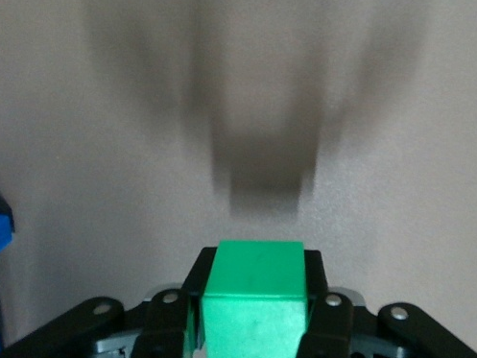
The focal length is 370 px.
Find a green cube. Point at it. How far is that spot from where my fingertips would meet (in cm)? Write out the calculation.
Where the fingertips would meet: pixel (260, 286), depth ≈ 16.4 cm
Green cube: pixel (254, 300), depth ≈ 11.3 cm
Forward = object depth − fingertip depth = 11.3 − 16.4 = -5.1 cm
Right of the fingertips ≈ 0.1 cm
Down from the fingertips ≈ -1.5 cm
Total distance = √(forward² + right² + down²) = √((-5.1)² + 0.1² + (-1.5)²) = 5.3 cm
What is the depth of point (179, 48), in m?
0.16
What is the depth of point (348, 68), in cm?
16.0
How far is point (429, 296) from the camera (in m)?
0.21
